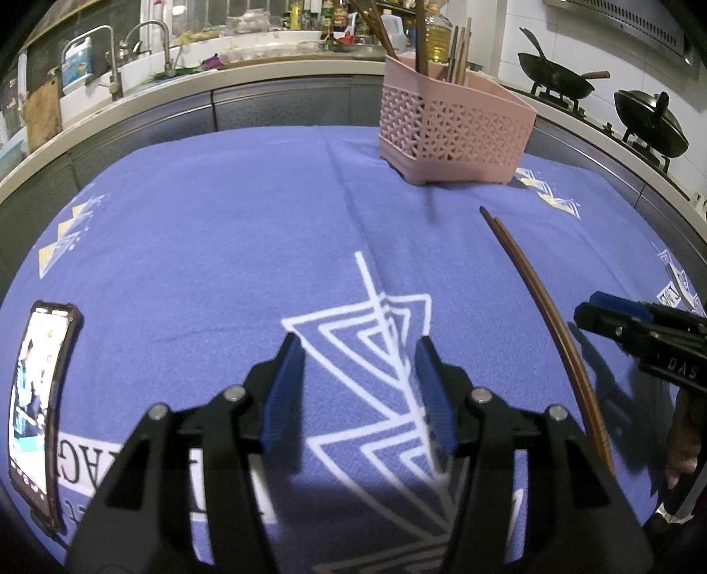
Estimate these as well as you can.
(1) Find the distance between the surface at x=480, y=272 and the camera.
Solution: The camera is separated from the surface at x=480, y=272 by 17.3 cm.
(2) Can the camera see the basket right now?
Solution: Yes
(3) distance from camera to the surface at x=230, y=395?
Solution: Relative to the camera, the surface at x=230, y=395 sits at a depth of 7.6 cm.
